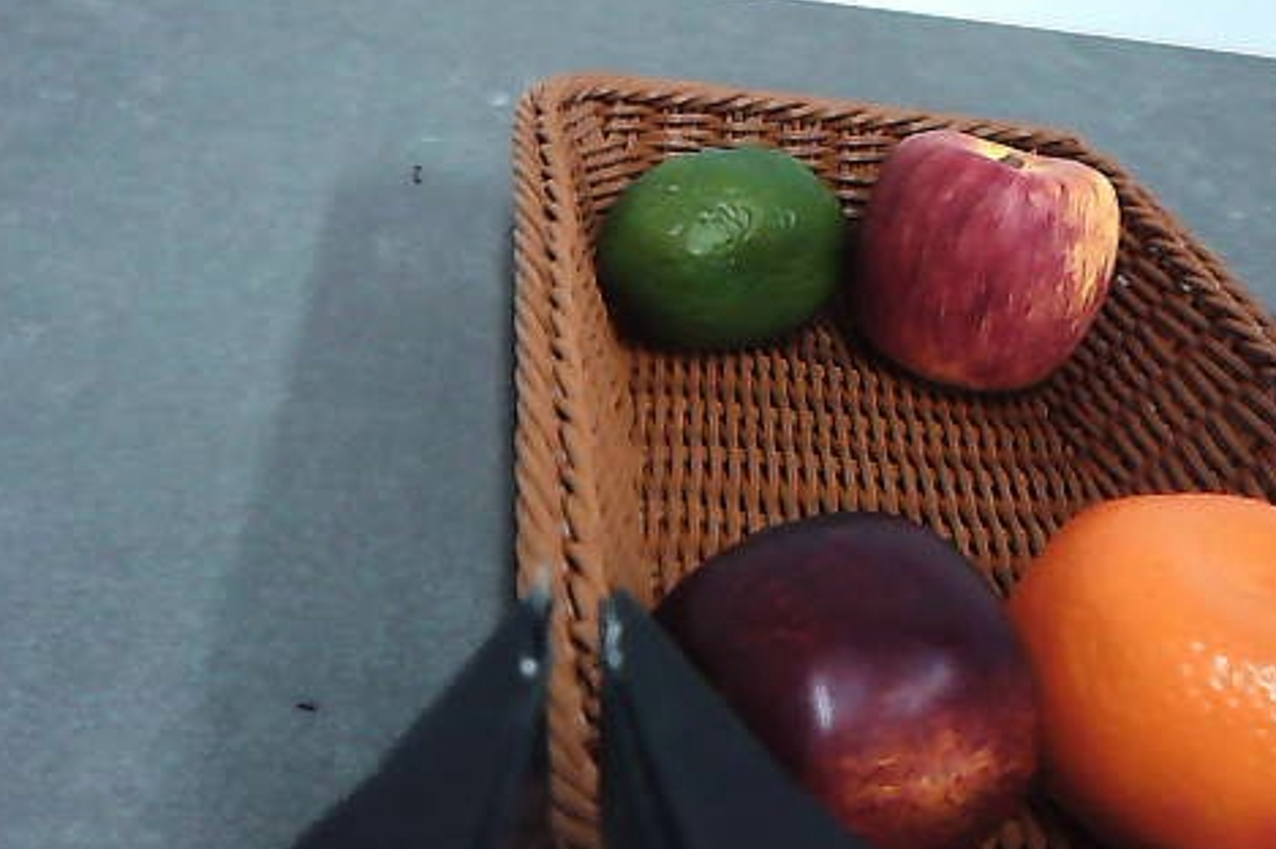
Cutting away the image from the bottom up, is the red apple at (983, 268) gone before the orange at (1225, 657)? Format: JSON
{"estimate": "no"}
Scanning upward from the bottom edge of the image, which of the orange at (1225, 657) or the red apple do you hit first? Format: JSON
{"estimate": "the orange"}
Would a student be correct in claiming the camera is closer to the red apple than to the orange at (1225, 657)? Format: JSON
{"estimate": "no"}
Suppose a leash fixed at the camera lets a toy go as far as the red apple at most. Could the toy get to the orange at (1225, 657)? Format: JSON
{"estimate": "yes"}
